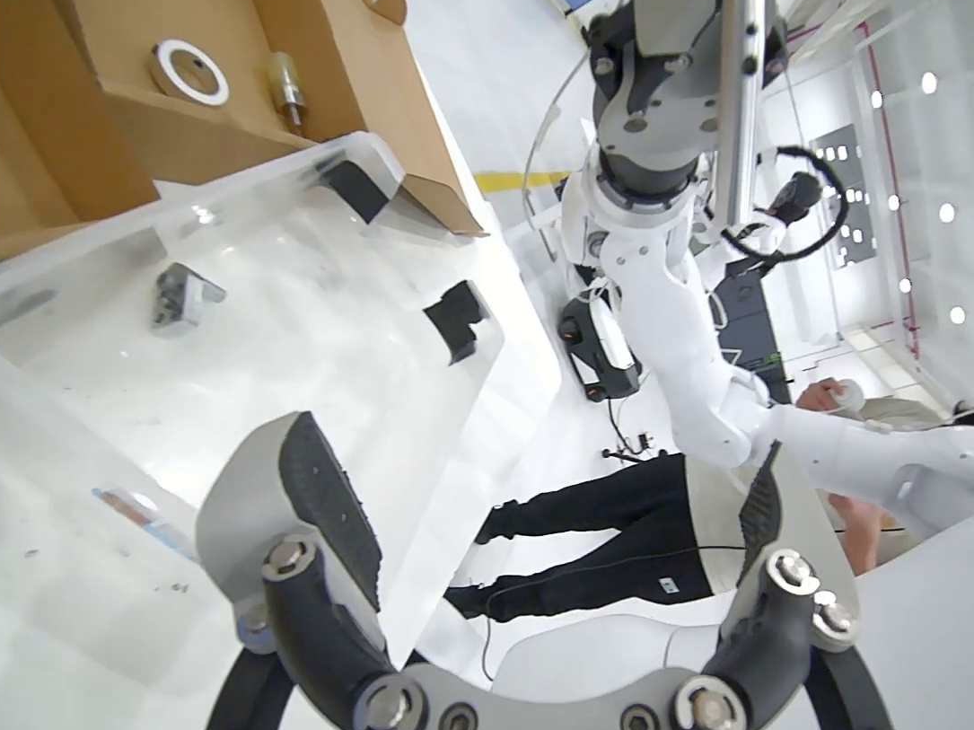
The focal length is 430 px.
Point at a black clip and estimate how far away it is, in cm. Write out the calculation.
Pixel: (452, 321)
Opposite edges: (438, 332), (487, 307)
Size in pixels = sqrt((487 - 438)^2 + (332 - 307)^2) = 55 px
True size: about 5.4 cm
Distance from the camera = focal length * true size / size in pixels = 430 * 5.4 / 55 = 42.2 cm
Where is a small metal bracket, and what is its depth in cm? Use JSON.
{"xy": [183, 297], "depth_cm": 23.7}
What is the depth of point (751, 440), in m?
0.498
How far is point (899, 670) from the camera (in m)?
0.270
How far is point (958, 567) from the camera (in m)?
0.299
